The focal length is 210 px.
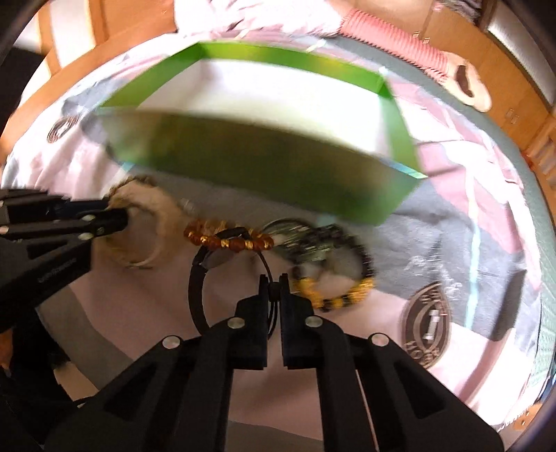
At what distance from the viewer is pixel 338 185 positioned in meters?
0.145

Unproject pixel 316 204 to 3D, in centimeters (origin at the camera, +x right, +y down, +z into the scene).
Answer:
(3.4, -1.8, 17.2)

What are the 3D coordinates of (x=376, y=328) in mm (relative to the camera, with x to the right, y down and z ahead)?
(78, 78, 137)

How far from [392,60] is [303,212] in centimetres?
85.4

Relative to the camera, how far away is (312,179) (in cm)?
14.8

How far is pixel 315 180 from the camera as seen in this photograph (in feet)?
0.488

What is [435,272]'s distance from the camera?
6.19 inches

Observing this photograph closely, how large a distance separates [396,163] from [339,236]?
74 millimetres

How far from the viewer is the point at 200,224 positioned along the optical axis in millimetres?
137

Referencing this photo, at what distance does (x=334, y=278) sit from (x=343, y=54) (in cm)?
59.2

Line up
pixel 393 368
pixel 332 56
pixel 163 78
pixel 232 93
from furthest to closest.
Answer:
pixel 332 56 → pixel 232 93 → pixel 163 78 → pixel 393 368

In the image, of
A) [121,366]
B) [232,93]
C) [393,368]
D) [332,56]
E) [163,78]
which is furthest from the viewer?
[332,56]

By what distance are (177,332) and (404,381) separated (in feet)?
0.442

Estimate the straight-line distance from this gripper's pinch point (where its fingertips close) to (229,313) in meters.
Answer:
0.039

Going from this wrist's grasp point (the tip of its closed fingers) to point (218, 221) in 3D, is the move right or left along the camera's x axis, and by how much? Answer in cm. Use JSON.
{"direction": "left", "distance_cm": 4.5}

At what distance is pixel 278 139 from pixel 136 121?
0.116m

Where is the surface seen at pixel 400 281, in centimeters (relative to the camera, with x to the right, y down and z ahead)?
(10.8, 4.7, 15.6)

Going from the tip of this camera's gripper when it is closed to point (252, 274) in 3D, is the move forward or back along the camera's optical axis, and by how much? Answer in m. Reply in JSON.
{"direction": "forward", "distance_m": 0.020}

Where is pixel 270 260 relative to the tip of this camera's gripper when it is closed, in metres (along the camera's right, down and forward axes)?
(-0.004, -0.012, 0.027)

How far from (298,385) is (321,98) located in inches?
13.28

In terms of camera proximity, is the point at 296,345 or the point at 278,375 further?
the point at 278,375

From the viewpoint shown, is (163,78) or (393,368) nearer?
(393,368)

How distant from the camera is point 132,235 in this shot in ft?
0.464

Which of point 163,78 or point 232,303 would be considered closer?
point 232,303

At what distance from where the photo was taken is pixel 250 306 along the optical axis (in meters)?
0.090

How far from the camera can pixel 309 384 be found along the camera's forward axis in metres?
0.115

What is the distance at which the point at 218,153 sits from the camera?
14.7 centimetres
